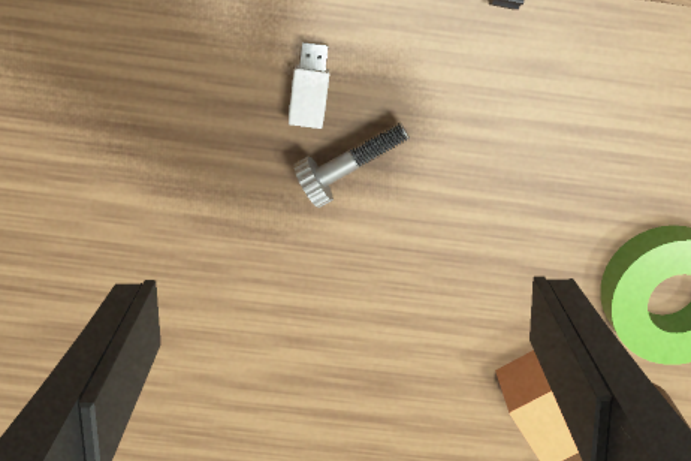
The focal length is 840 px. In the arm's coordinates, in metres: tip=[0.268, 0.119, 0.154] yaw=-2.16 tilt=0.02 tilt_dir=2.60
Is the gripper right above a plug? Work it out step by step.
Plug: pixel (310, 86)
Where the gripper would land: (342, 58)
Offset right in the image: about -0.015 m
Offset up in the image: about -0.011 m
Image right, in the arm's axes = (cos(yaw), sin(yaw)) = (cos(-2.16), sin(-2.16)) = (-0.556, -0.831)
Image up, in the arm's axes = (-sin(yaw), cos(yaw)) = (0.831, -0.556)
Move = offset right * image right + offset up * image up = -0.015 * (-0.556, -0.831) + (-0.011) * (0.831, -0.556) = (-0.001, 0.019) m
Target = tip + move = (0.268, 0.119) + (-0.001, 0.019) = (0.267, 0.138) m
Length of the move = sqrt((-0.001)^2 + 0.019^2) = 0.019 m
Lined up (within 0.02 m)? 0.019 < 0.02, so yes
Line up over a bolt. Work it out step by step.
Bolt: pixel (344, 163)
Where the gripper would land: (342, 58)
Offset right in the image: about 0.000 m
Offset up in the image: about -0.046 m
Image right, in the arm's axes = (cos(yaw), sin(yaw)) = (cos(-2.16), sin(-2.16)) = (-0.556, -0.831)
Image up, in the arm's axes = (-sin(yaw), cos(yaw)) = (0.831, -0.556)
Move = offset right * image right + offset up * image up = 0.000 * (-0.556, -0.831) + (-0.046) * (0.831, -0.556) = (-0.038, 0.026) m
Target = tip + move = (0.268, 0.119) + (-0.038, 0.026) = (0.230, 0.145) m
Length of the move = sqrt((-0.038)^2 + 0.026^2) = 0.046 m
Lined up before the move (within 0.02 m)? 0.046 >= 0.02, so no
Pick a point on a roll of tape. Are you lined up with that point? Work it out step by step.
Roll of tape: pixel (687, 324)
Where the gripper would land: (342, 58)
Offset right in the image: about 0.170 m
Offset up in the image: about -0.133 m
Image right, in the arm's axes = (cos(yaw), sin(yaw)) = (cos(-2.16), sin(-2.16)) = (-0.556, -0.831)
Image up, in the arm's axes = (-sin(yaw), cos(yaw)) = (0.831, -0.556)
Move = offset right * image right + offset up * image up = 0.170 * (-0.556, -0.831) + (-0.133) * (0.831, -0.556) = (-0.205, -0.067) m
Target = tip + move = (0.268, 0.119) + (-0.205, -0.067) = (0.063, 0.052) m
Length of the move = sqrt((-0.205)^2 + (-0.067)^2) = 0.216 m
Lined up (within 0.02 m)? 0.216 >= 0.02, so no
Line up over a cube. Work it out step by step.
Cube: pixel (536, 409)
Where the gripper would land: (342, 58)
Offset right in the image: about 0.091 m
Offset up in the image: about -0.164 m
Image right, in the arm's axes = (cos(yaw), sin(yaw)) = (cos(-2.16), sin(-2.16)) = (-0.556, -0.831)
Image up, in the arm's axes = (-sin(yaw), cos(yaw)) = (0.831, -0.556)
Move = offset right * image right + offset up * image up = 0.091 * (-0.556, -0.831) + (-0.164) * (0.831, -0.556) = (-0.187, 0.016) m
Target = tip + move = (0.268, 0.119) + (-0.187, 0.016) = (0.081, 0.135) m
Length of the move = sqrt((-0.187)^2 + 0.016^2) = 0.188 m
Lined up before the move (within 0.02 m)? 0.188 >= 0.02, so no
